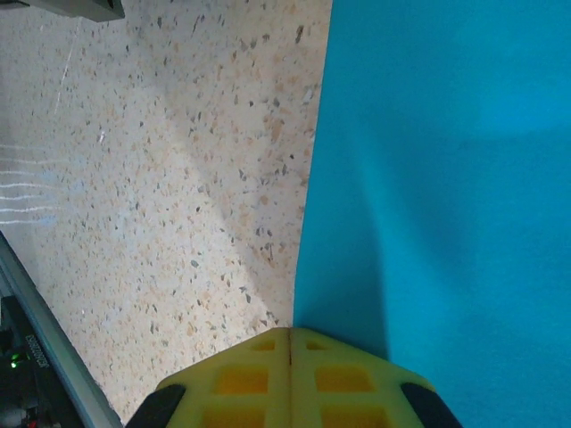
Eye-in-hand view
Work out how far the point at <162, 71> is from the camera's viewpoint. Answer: Roughly 13.3 cm.
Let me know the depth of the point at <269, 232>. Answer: Roughly 10.0 cm.
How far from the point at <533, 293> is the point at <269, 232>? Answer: Roughly 6.3 cm.
